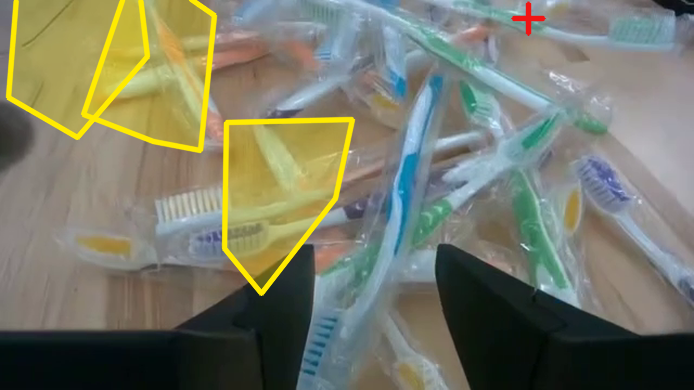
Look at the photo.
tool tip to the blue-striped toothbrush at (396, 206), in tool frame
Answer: 0.9 centimetres right, 0.4 centimetres up and 3.5 centimetres forward
